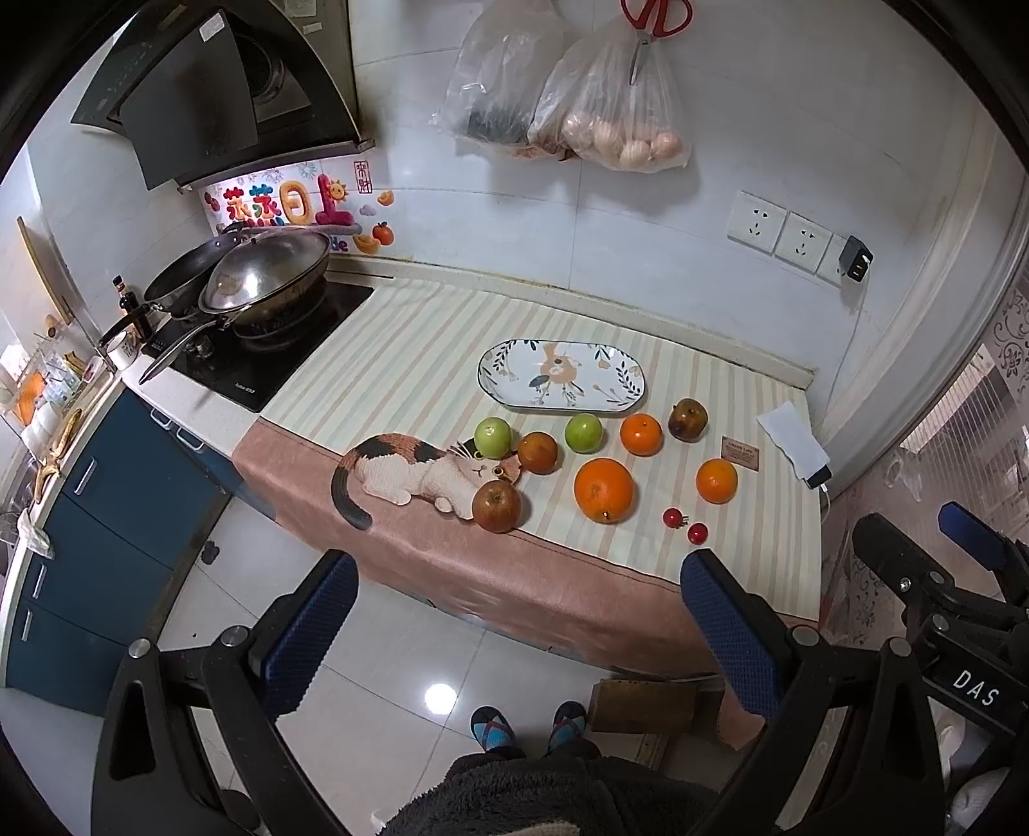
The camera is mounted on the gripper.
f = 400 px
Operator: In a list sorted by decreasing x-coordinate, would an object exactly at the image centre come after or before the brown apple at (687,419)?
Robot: after
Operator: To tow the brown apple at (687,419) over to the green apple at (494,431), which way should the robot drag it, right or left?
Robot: left
